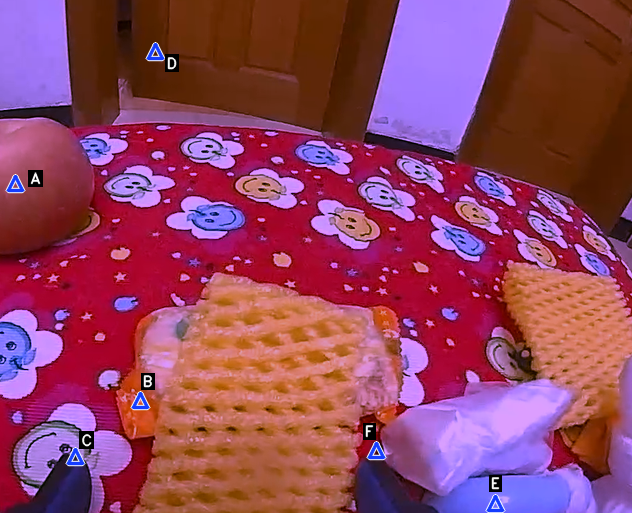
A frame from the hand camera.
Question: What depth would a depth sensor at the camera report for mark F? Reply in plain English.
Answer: The camera is separated from mark F by 14.0 cm.

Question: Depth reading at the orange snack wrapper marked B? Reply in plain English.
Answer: The estimated depth of the orange snack wrapper marked B from the camera is 11.9 cm.

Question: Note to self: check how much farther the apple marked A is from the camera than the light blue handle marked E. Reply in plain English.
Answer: The depth gap between the light blue handle marked E and the farther apple marked A is 3.4 cm.

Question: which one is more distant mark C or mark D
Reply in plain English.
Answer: Between mark D and mark C, the one that lies farther from the camera is mark D.

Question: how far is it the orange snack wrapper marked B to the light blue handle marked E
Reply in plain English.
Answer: The segment joining the orange snack wrapper marked B and the light blue handle marked E has a length of 11.8 cm.

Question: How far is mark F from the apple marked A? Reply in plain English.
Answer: Mark F and the apple marked A sit about 17.6 cm from each other.

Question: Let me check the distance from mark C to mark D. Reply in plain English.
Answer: The estimated distance from mark D to mark C is 173.6 cm.

